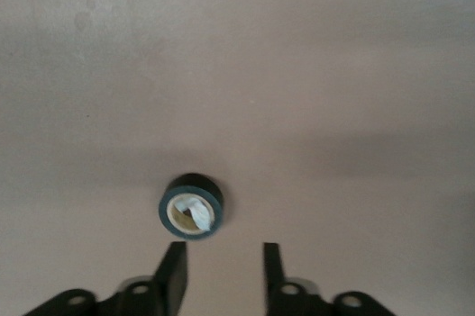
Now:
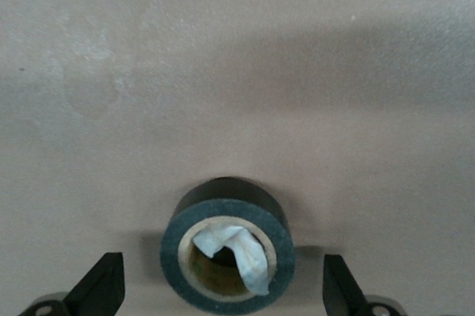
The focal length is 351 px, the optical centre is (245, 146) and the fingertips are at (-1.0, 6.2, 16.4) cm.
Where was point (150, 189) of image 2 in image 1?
[153, 177]
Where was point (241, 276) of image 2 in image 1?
[194, 221]
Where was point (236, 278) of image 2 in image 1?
[194, 224]
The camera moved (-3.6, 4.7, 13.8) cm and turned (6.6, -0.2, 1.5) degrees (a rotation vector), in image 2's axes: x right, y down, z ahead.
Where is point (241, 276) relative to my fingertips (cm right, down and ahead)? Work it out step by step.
Match in image 1: (194, 221)
Lens distortion: small
With the camera's turn undone = (194, 221) rotated by (-6.6, 0.2, -1.5) degrees = (196, 266)
Disparity in x = 196 - 241 = -45 px
Pixels from centre = 196 - 245 = -49 px
Depth = (focal length * move right - pixels from centre * move ahead) / disparity = (351 * (-3.6) - (-49) * 13.8) / (-45) = (-1263.6 - (-676.2)) / (-45) = -587.4 / (-45) = 13.1 cm
Right of the camera = (x - centre x) * depth / focal length = (241 - 245) * 13.1 / 351 = -0.1 cm
Down from the camera = (y - centre y) * depth / focal length = (276 - 146) * 13.1 / 351 = 4.9 cm
From the fingertips = (right, down, depth) - fingertips = (-0.1, 4.9, 13.1) - (-1.0, 6.2, 16.4) = (0.9, -1.3, -3.3) cm
Between the fingers? maybe
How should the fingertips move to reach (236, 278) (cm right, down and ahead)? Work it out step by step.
Match in image 1: (194, 224)
Lens distortion: small
With the camera's turn undone = (194, 224) rotated by (-6.6, 0.2, -1.5) degrees = (196, 269)
Disparity in x = 196 - 236 = -40 px
Pixels from centre = 196 - 245 = -49 px
Depth = (focal length * move right - pixels from centre * move ahead) / disparity = (351 * (-3.6) - (-49) * 13.8) / (-40) = (-1263.6 - (-676.2)) / (-40) = -587.4 / (-40) = 14.7 cm
Right of the camera = (x - centre x) * depth / focal length = (236 - 245) * 14.7 / 351 = -0.4 cm
Down from the camera = (y - centre y) * depth / focal length = (278 - 146) * 14.7 / 351 = 5.5 cm
From the fingertips = (right, down, depth) - fingertips = (-0.4, 5.5, 14.7) - (-1.0, 6.2, 16.4) = (0.6, -0.7, -1.7) cm
Between the fingers? yes
